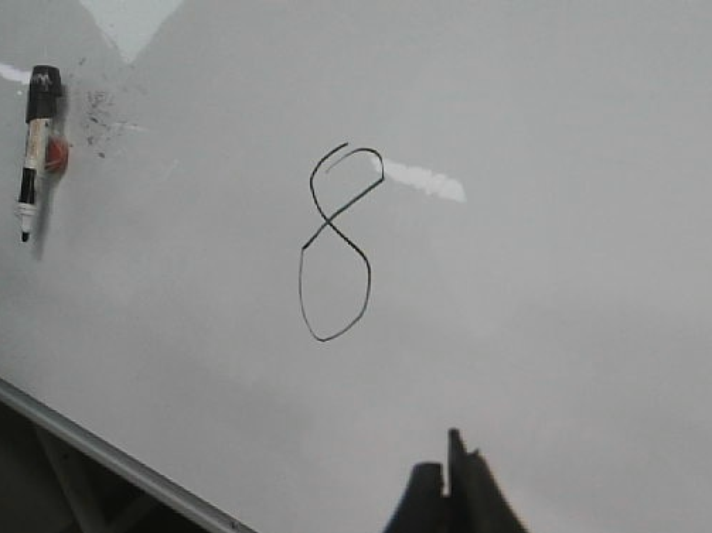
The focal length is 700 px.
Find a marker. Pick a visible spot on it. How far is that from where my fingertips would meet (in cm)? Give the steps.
Where the fingertips would meet: at (457, 514), depth ≈ 11.7 cm
Marker: at (46, 91), depth ≈ 55.7 cm
Ahead = object depth - fingertip depth = 55.7 - 11.7 = 44.0 cm
Right of the fingertips ≈ -31.5 cm
Down from the fingertips ≈ -21.6 cm
Total distance = √(ahead² + right² + down²) = √(44.0² + (-31.5)² + (-21.6)²) = 58.3 cm
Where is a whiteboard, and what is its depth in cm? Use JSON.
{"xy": [609, 197], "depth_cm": 37.7}
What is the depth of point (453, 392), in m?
0.426
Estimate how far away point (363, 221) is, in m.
0.454
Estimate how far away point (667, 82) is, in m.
0.362
